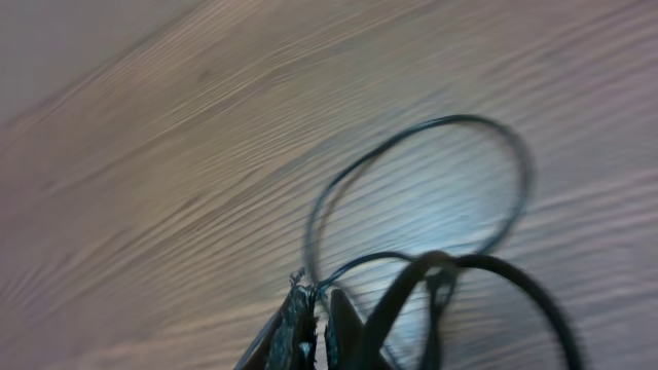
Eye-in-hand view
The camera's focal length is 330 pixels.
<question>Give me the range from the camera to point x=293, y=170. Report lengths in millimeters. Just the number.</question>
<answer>318</answer>
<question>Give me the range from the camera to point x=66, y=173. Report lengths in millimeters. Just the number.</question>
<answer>435</answer>
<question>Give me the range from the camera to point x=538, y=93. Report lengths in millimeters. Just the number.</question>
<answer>260</answer>
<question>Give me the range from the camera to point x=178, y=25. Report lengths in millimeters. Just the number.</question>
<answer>434</answer>
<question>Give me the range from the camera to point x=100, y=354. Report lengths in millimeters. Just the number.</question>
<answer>340</answer>
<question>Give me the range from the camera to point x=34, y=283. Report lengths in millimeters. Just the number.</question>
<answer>401</answer>
